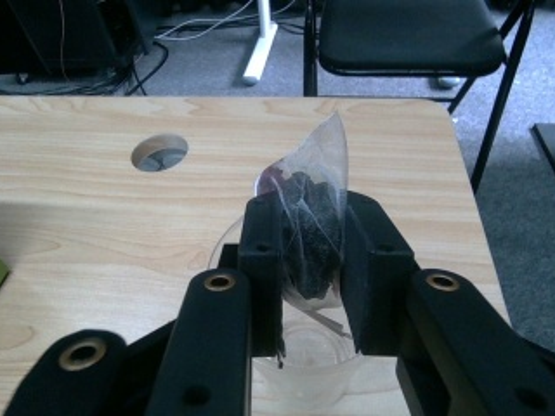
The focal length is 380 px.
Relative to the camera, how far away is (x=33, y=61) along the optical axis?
1397mm

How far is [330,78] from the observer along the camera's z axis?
1.442m

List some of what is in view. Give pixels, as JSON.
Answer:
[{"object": "clear plastic cup", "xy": [304, 359]}]

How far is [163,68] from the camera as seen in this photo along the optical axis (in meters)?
1.634

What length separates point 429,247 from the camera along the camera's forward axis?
0.246 metres

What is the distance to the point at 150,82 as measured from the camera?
157.2 centimetres

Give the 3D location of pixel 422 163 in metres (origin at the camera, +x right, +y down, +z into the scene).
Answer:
(0.113, -0.035, 0.296)

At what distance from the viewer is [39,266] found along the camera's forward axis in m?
0.256

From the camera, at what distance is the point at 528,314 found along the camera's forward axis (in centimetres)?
83.5

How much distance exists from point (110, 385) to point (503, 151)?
1335 millimetres

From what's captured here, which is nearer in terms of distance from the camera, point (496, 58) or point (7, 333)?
point (7, 333)

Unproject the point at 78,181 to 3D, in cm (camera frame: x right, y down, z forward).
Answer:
(-16.5, -2.2, 31.0)

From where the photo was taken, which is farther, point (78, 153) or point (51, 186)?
point (78, 153)

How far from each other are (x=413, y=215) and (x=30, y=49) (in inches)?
62.78

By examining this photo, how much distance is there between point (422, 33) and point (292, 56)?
35.81 inches

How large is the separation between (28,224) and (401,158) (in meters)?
0.293

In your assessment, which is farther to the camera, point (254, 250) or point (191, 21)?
point (191, 21)

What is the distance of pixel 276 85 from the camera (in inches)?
58.03
